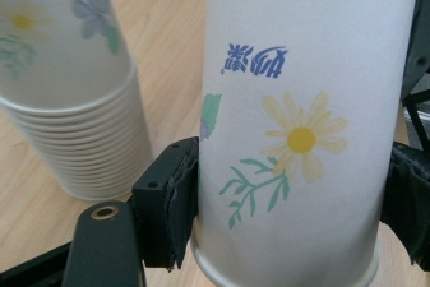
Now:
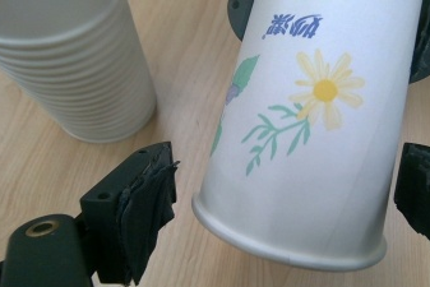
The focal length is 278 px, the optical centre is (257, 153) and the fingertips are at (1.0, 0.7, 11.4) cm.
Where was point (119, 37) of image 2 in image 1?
[127, 109]
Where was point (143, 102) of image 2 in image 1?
[141, 164]
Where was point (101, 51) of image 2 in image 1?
[110, 120]
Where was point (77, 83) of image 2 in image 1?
[84, 145]
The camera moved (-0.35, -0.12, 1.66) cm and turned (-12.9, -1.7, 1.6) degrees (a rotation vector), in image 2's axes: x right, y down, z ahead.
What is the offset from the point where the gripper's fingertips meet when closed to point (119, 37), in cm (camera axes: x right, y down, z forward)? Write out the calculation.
Same point in image 1: (127, 109)
Lens distortion: small
Without the rotation = (127, 109) rotated by (12.9, 1.7, -1.6) degrees = (127, 46)
Shift in y = 46 − 37 = 9 px, too small to triangulate
Depth by eye ≈ 14.3 cm
Right of the camera = (x − centre x) × depth / focal length = (119 − 257) × 14.3 / 278 = -7.1 cm
Down from the camera = (y − centre y) × depth / focal length = (37 − 153) × 14.3 / 278 = -6.0 cm
From the fingertips = (right, down, depth) − fingertips = (-7.1, -6.0, 14.3) − (1.0, 0.7, 11.4) = (-8.1, -6.7, 2.9) cm
Between the fingers? no
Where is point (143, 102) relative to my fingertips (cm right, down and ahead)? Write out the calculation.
Same point in image 1: (141, 164)
Lens distortion: small
Without the rotation = (141, 164) rotated by (12.9, 1.7, -1.6) degrees = (148, 104)
Shift in x = 148 − 143 = 5 px, too small to triangulate
Depth by eye ≈ 19.4 cm
Right of the camera = (x − centre x) × depth / focal length = (143 − 257) × 19.4 / 278 = -8.0 cm
Down from the camera = (y − centre y) × depth / focal length = (102 − 153) × 19.4 / 278 = -3.6 cm
From the fingertips = (right, down, depth) − fingertips = (-8.0, -3.6, 19.4) − (1.0, 0.7, 11.4) = (-9.0, -4.3, 8.0) cm
Between the fingers? no
